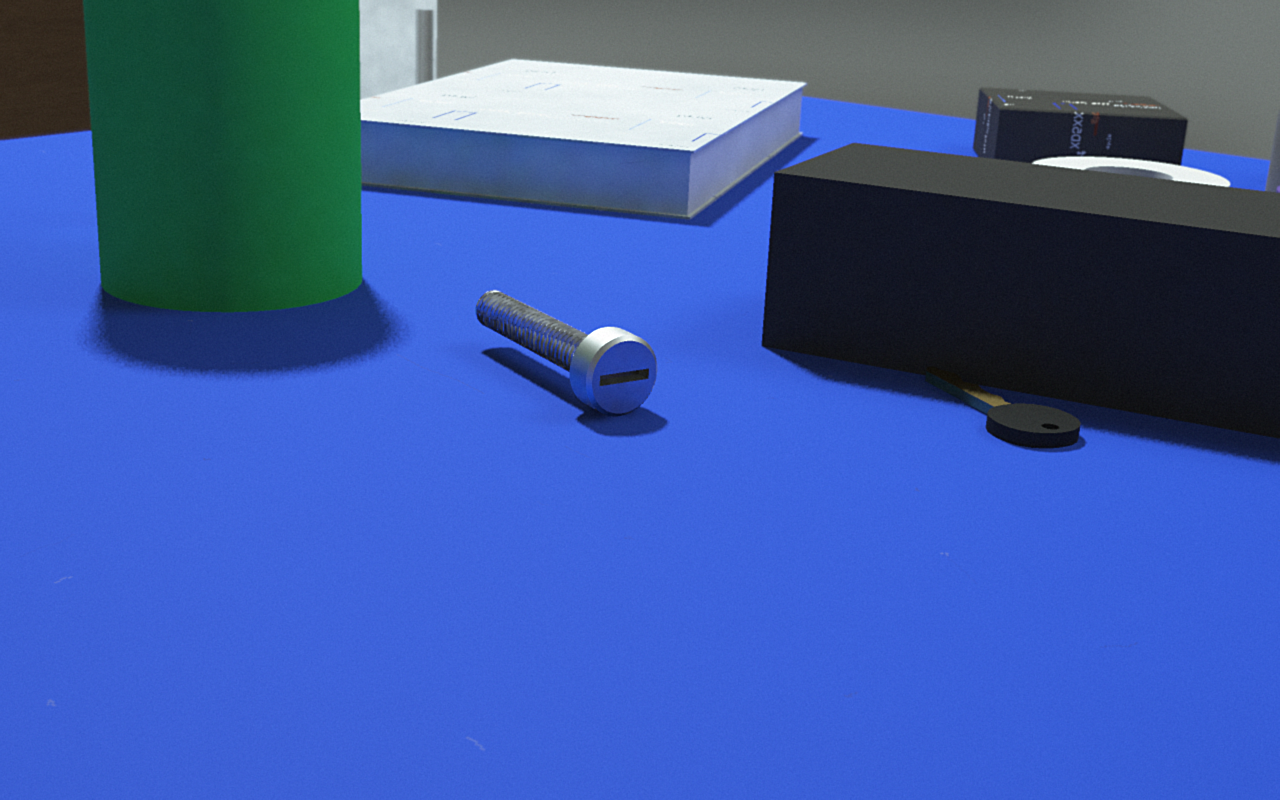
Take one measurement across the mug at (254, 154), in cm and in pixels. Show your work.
Actual size ≈ 7.1 cm
Edge pixels: (93, 156), (360, 154)
Size in the image = √((360 − 93)² + (156 − 154)²) = 267 px
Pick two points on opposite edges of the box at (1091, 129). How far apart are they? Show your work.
Actual size ≈ 9.3 cm
Edge pixels: (975, 123), (1185, 134)
Size in the image = √((1185 − 975)² + (134 − 123)²) = 210 px
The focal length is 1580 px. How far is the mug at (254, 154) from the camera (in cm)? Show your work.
Depth = focal length × actual size / size in the image = 1580 × 7.1 / 267 = 42.0 cm
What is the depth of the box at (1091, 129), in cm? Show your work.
Depth = focal length × actual size / size in the image = 1580 × 9.3 / 210 = 70.0 cm
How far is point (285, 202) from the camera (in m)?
0.420
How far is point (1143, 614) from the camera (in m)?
0.271
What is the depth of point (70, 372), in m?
0.369
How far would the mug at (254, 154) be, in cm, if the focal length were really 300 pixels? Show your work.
Depth = focal length × actual size / size in the image = 300 × 7.1 / 267 = 8.0 cm
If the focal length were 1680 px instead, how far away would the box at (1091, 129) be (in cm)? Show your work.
Depth = focal length × actual size / size in the image = 1680 × 9.3 / 210 = 74.4 cm
